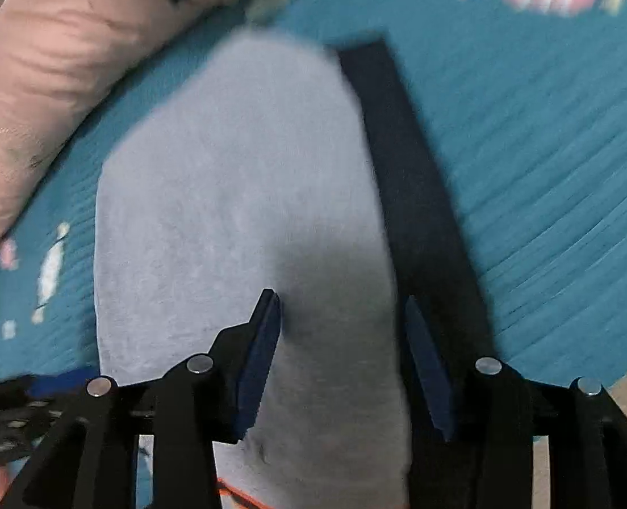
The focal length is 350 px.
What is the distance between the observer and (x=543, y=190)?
17.4 centimetres

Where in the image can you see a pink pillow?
(38, 80)

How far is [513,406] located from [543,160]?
0.568 ft

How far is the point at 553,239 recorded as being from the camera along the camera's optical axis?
0.166 meters

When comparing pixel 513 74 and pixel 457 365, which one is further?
pixel 513 74

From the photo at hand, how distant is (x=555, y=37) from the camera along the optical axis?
182 millimetres

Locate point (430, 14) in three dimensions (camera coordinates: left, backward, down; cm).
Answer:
(-9.8, -23.5, -20.2)

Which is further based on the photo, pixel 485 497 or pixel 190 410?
pixel 190 410

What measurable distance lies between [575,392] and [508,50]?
24.3 cm

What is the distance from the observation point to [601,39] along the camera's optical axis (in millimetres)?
163

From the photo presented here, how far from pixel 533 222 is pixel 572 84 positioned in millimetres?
111

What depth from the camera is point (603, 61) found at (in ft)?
0.532

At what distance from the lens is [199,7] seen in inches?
14.32

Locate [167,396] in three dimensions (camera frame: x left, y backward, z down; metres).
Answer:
(0.034, -0.072, 0.034)

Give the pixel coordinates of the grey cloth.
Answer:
(227, 194)

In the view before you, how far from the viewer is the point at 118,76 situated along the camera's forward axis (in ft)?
1.395

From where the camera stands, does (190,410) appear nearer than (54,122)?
Yes

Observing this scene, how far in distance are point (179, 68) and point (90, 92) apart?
0.604ft

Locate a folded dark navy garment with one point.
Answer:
(414, 181)

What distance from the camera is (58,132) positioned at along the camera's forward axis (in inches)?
17.25
